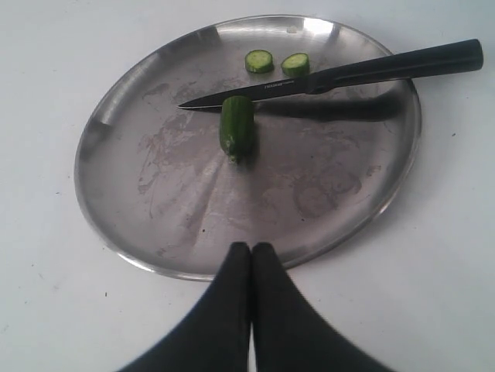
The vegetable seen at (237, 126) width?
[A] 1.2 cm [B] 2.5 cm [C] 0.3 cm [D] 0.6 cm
B
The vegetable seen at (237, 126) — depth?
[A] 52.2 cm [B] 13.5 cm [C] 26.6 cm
C
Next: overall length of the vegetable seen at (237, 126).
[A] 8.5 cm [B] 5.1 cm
B
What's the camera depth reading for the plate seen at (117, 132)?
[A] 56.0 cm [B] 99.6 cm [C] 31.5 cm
C
